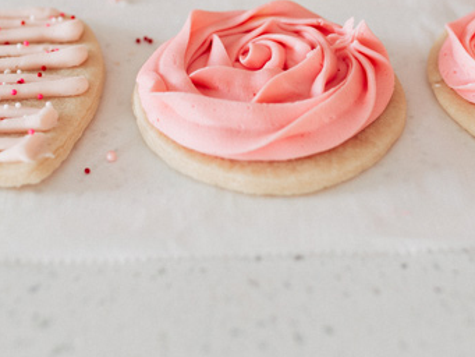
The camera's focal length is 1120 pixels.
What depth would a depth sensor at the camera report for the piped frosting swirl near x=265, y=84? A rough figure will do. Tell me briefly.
Measured from the camera, the piped frosting swirl near x=265, y=84 is 0.30 m away.
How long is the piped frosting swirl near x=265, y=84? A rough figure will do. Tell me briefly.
The longest visible dimension of the piped frosting swirl near x=265, y=84 is 0.07 m.
